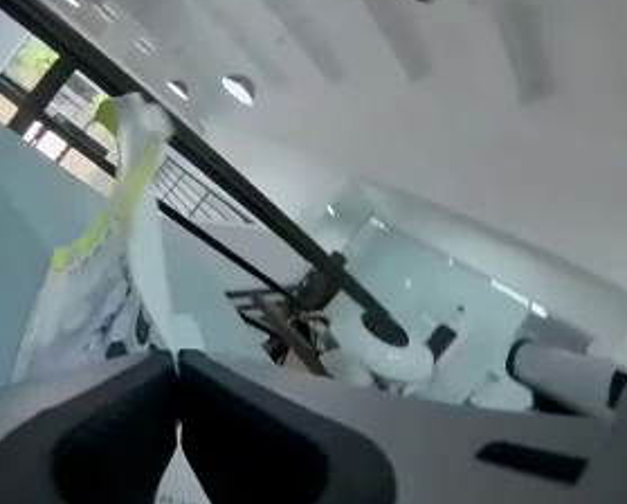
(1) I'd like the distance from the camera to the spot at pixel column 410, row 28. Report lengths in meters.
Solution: 3.48
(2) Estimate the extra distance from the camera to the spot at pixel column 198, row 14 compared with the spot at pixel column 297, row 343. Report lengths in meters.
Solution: 3.58
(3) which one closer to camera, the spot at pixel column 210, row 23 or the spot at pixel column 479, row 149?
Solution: spot at pixel column 479, row 149
